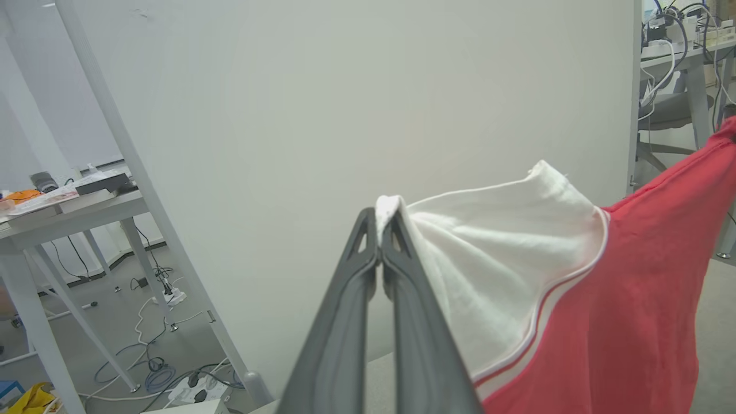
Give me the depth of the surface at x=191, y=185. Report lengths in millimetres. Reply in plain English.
Looks like 564 mm.
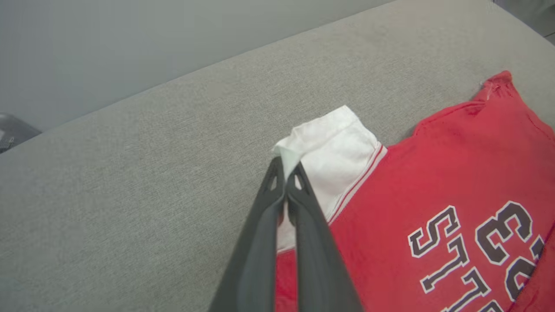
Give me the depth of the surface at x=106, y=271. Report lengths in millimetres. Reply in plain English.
Looks like 182 mm.
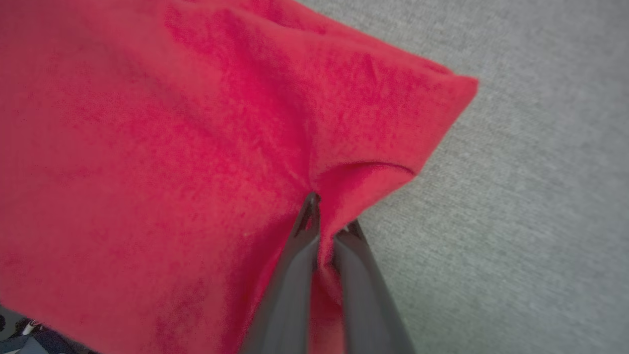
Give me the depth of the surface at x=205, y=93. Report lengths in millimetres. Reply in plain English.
Looks like 102 mm.
